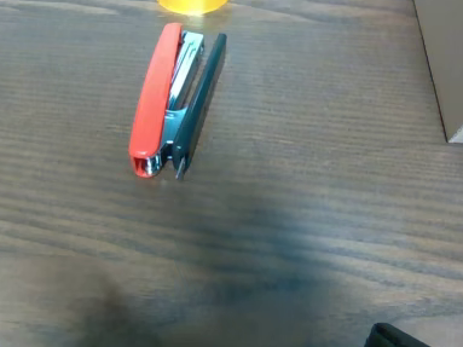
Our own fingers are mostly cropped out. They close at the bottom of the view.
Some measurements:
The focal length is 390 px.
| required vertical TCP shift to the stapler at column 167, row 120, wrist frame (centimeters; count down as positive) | -2.2 |
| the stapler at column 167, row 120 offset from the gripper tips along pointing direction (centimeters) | 13.2 |
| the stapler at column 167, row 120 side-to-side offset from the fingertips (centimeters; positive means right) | -0.5 |
